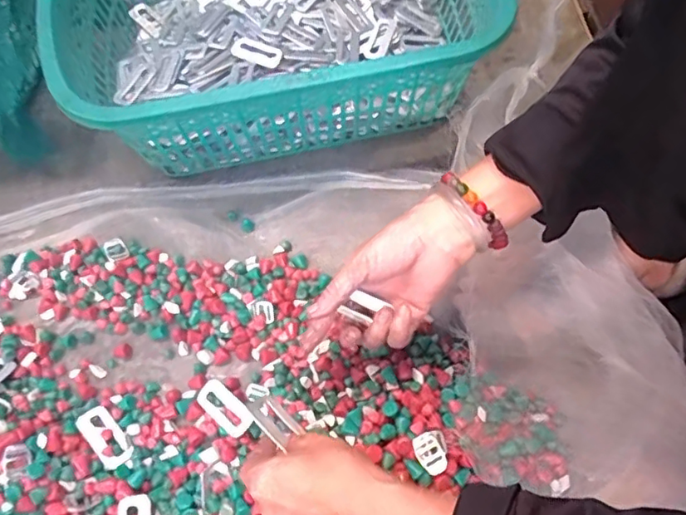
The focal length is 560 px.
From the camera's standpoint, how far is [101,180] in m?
0.649

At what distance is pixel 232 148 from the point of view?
630 mm

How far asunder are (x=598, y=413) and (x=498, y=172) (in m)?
0.220

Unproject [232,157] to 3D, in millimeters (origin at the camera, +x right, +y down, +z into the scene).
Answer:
(-128, -115, 650)

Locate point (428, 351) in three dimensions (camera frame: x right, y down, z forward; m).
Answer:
(0.081, 0.090, 0.536)

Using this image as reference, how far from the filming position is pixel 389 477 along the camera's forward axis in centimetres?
33.3

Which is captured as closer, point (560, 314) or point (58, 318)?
point (560, 314)

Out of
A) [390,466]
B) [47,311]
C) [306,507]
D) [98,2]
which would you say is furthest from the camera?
[98,2]

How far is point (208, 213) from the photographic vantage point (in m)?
0.624

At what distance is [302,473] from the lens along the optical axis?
35.3 centimetres

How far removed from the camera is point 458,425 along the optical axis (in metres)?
0.502

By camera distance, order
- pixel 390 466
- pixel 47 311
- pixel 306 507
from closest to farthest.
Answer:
1. pixel 306 507
2. pixel 390 466
3. pixel 47 311

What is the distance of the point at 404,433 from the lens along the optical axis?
495 mm

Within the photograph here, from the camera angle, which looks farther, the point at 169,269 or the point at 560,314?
the point at 169,269

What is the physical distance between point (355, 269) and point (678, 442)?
10.60 inches

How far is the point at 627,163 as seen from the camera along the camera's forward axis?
1.074ft

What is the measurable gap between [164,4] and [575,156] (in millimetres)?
613

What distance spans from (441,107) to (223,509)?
1.557 ft

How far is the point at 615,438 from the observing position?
1.481 feet

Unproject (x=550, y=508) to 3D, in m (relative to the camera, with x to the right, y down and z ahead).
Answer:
(0.110, 0.134, 0.301)

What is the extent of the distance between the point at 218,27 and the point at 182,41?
0.153 ft

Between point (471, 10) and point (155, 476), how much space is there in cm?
57.6
